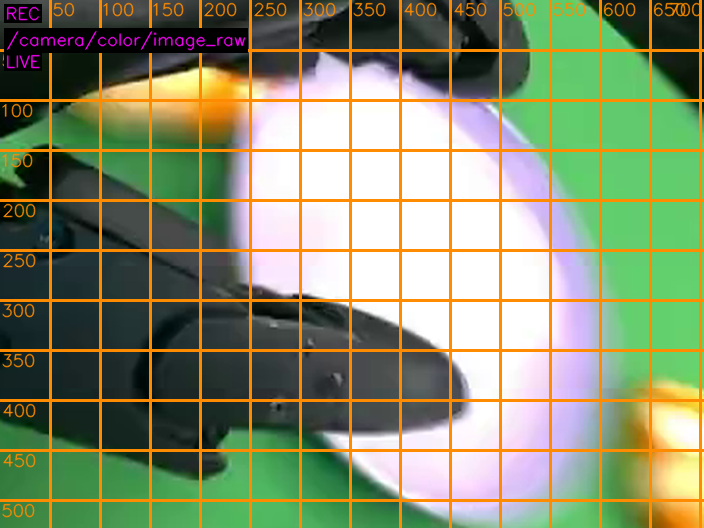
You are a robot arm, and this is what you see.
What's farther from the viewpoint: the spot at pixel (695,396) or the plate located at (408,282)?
The more distant is the spot at pixel (695,396).
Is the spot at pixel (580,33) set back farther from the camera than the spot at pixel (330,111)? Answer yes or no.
yes
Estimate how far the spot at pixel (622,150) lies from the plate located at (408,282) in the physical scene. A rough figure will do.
0.25 meters
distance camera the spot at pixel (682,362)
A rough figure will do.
Its depth is about 0.43 meters.
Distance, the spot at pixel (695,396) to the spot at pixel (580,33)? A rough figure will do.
My estimate is 0.27 meters.
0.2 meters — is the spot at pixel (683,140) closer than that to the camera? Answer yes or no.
no
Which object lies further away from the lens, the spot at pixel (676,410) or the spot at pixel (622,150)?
The spot at pixel (622,150) is further away.
